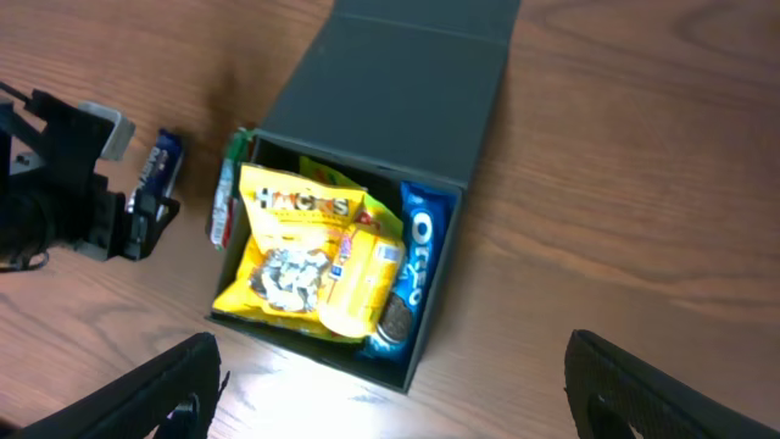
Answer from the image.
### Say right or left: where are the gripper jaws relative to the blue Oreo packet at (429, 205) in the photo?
left

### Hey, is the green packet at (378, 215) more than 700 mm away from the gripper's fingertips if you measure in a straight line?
no

